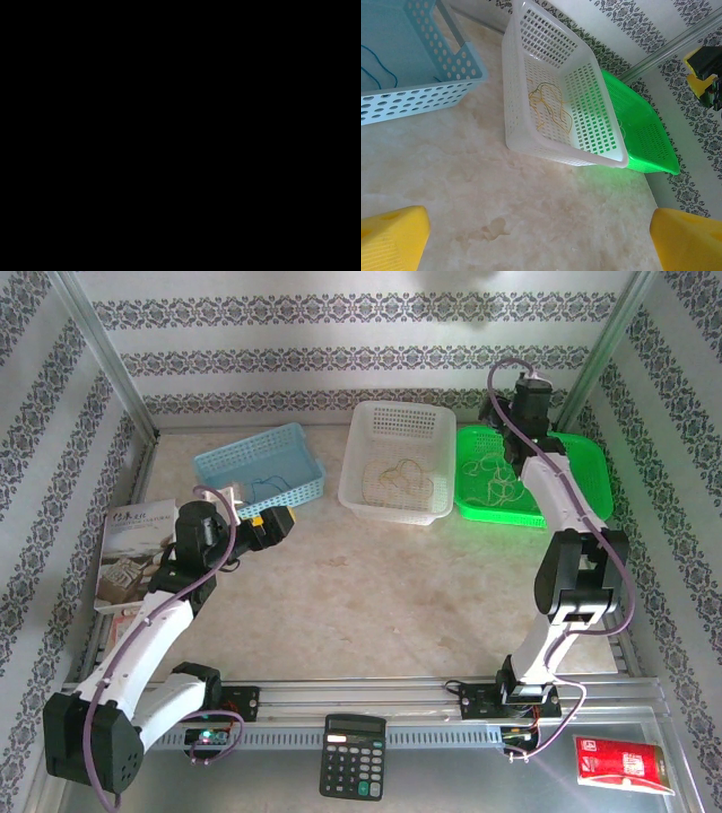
Operator: In this image, how far are the gripper's fingertips from the blue basket @ <423, 96>? A rough figure will do. Tell me briefly.
Robot: Something like 9 inches.
